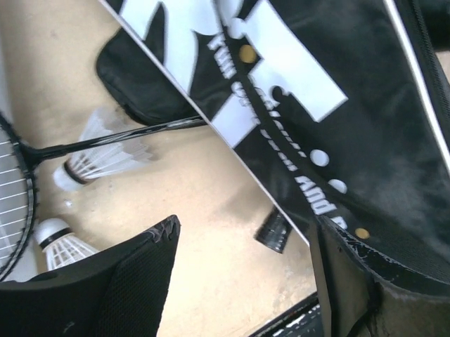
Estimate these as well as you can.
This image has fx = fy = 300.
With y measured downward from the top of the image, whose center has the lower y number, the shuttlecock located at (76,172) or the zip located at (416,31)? The zip.
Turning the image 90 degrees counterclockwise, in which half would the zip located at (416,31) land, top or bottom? Top.
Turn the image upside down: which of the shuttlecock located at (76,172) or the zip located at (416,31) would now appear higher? The shuttlecock.
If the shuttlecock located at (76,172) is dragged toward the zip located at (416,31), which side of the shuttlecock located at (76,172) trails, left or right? Left.
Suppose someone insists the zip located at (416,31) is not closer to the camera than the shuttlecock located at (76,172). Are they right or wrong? Wrong.
